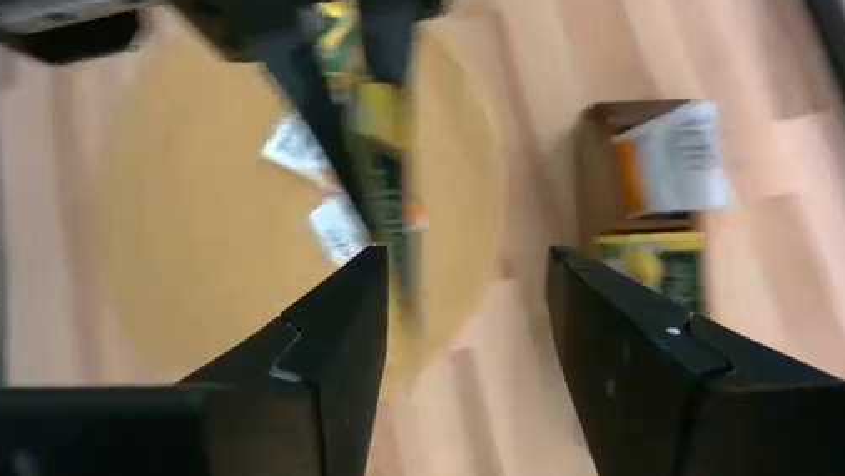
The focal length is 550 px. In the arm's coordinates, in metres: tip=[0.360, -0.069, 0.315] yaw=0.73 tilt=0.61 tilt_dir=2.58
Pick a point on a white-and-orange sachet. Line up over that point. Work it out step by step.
White-and-orange sachet: pixel (667, 159)
Going straight down, the gripper lands at: (518, 299)
Error right in the picture ≈ 0.106 m
Error up in the picture ≈ 0.094 m
Picture right, in the arm's axes = (cos(yaw), sin(yaw)) = (cos(0.73), sin(0.73)) = (0.745, 0.667)
Picture up, in the arm's axes = (-sin(yaw), cos(yaw)) = (-0.667, 0.745)
Move = error right × picture right + error up × picture up = 0.106 × (0.745, 0.667) + 0.094 × (-0.667, 0.745) = (0.016, 0.141) m
New position = tip + move = (0.360, -0.069) + (0.016, 0.141) = (0.376, 0.072) m
Length of the move = √(0.016² + 0.141²) = 0.142 m
Lined up already (within 0.02 m)? 0.142 ≥ 0.02, so no
